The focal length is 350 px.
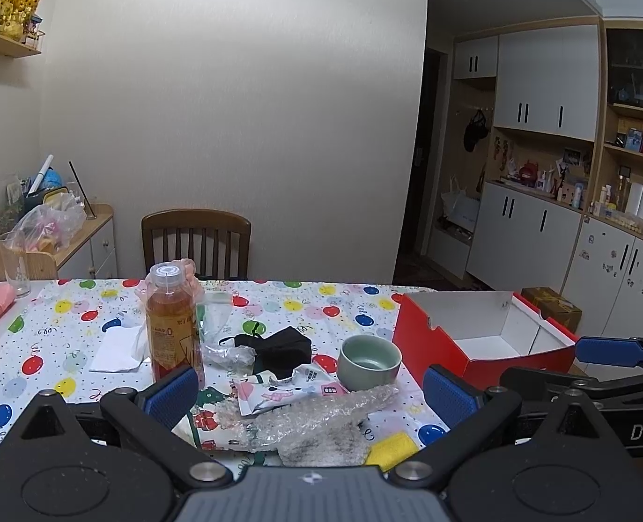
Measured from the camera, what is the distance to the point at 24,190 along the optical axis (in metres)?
0.876

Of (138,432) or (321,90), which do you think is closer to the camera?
(138,432)

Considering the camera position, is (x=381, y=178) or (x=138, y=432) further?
(x=381, y=178)

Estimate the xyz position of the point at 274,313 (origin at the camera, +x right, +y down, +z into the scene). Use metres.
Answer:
(-0.094, 0.104, 0.687)

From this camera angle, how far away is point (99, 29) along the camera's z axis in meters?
0.941

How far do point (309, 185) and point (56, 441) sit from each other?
1.430 meters

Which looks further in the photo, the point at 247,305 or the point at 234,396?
the point at 247,305

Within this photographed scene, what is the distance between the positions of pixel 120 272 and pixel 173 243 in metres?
0.278

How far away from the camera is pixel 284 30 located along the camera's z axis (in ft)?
3.851

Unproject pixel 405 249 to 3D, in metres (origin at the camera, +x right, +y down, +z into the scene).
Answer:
(0.855, -0.120, 3.501)

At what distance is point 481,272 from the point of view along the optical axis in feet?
8.684

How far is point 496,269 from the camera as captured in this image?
8.130 feet

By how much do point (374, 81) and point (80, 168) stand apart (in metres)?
1.260

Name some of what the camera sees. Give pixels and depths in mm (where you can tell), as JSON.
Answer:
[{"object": "balloon-print tablecloth", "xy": [81, 310], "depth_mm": 586}, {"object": "printed white snack pouch", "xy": [287, 387]}]

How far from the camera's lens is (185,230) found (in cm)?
133.8

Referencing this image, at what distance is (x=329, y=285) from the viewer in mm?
834

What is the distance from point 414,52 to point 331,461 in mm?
1591

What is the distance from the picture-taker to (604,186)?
5.375ft
